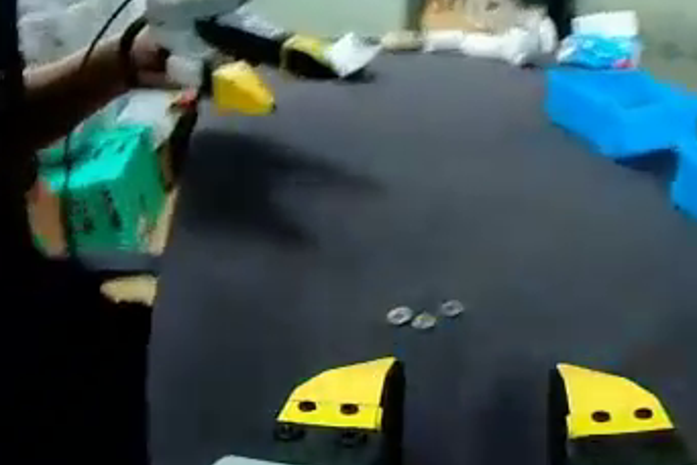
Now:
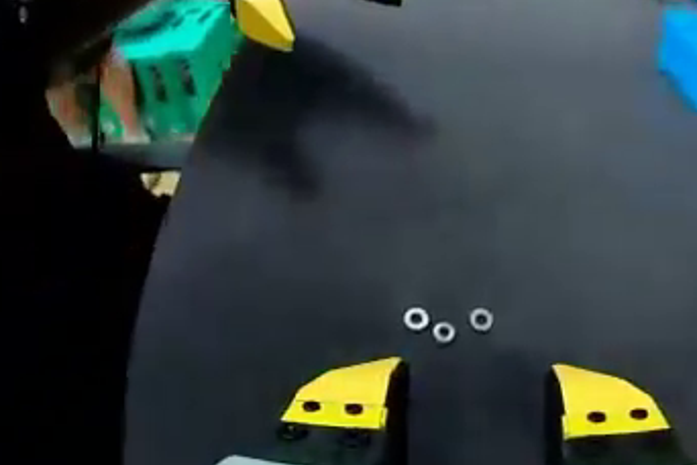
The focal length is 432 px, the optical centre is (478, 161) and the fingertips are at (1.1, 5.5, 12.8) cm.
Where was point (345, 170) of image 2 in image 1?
[313, 225]
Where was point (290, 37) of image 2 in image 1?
[270, 105]
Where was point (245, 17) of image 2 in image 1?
[225, 93]
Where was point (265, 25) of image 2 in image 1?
[246, 97]
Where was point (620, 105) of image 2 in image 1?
[523, 152]
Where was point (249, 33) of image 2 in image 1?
[232, 107]
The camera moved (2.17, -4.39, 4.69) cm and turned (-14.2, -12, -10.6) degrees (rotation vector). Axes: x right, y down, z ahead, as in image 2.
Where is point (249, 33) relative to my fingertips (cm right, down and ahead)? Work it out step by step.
In image 1: (232, 107)
Lens distortion: too large to triangulate
Estimated depth ≈ 19.5 cm
Right of the camera ≈ -11.9 cm
Down from the camera ≈ -6.7 cm
From the fingertips = (right, down, depth) - fingertips = (-11.9, -6.7, 19.5) - (1.1, 5.5, 12.8) = (-13.0, -12.2, 6.7) cm
If I closed now, would that point be between the fingertips? no
